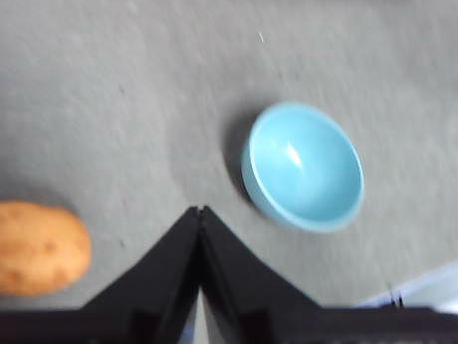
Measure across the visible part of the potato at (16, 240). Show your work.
True span ≈ 6.1 cm
Endpoints: (14, 295), (19, 200)
Span in the image = sqrt((19 - 14)^2 + (295 - 200)^2) = 95 px
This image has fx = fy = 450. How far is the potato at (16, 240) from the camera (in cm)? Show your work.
Distance = focal length * true span / span in the image = 450 * 6.1 / 95 = 28.9 cm
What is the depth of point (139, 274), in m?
0.091
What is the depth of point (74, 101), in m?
0.409
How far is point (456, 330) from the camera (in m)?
0.053
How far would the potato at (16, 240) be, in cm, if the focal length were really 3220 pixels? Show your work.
Distance = focal length * true span / span in the image = 3220 * 6.1 / 95 = 206.8 cm
